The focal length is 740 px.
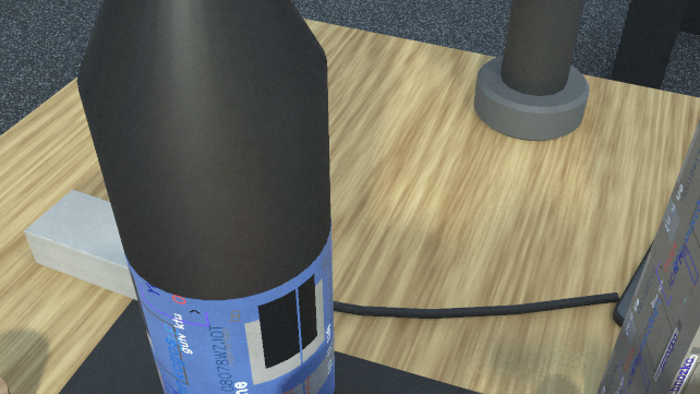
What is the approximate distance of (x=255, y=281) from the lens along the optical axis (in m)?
0.284

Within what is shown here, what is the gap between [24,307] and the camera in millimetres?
490

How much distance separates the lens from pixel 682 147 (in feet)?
2.049

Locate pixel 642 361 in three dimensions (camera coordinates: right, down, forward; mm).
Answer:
(131, 74, 325)

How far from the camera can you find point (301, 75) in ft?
0.826

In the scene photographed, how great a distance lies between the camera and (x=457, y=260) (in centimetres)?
52.2

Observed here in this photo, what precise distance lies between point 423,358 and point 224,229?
0.230 metres

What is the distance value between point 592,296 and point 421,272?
116mm

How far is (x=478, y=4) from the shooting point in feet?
7.797

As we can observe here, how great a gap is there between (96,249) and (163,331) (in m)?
0.195

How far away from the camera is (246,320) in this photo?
296 millimetres

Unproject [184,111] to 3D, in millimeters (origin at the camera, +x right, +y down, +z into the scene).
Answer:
(-52, -27, 235)

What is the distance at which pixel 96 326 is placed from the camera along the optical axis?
477 mm

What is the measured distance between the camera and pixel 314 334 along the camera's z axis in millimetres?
330

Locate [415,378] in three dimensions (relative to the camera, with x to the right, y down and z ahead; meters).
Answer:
(0.040, 0.110, 0.444)
